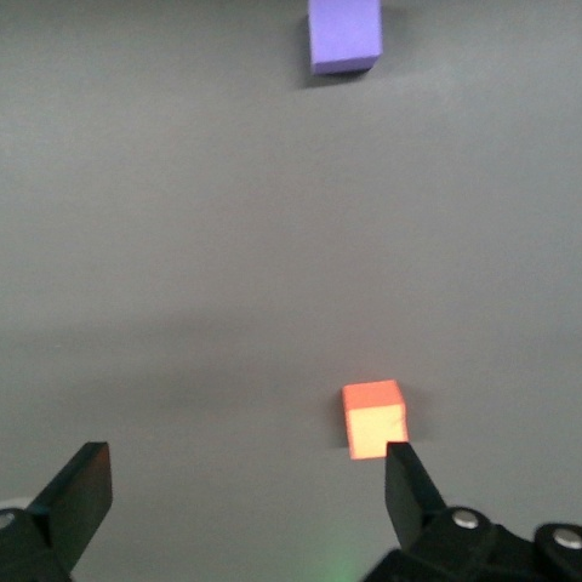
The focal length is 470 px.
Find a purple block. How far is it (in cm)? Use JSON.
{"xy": [344, 34], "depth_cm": 42.8}
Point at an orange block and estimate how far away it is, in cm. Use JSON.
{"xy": [372, 421], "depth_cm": 52.1}
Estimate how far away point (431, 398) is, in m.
0.570
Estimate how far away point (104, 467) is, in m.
0.153
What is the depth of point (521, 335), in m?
0.542
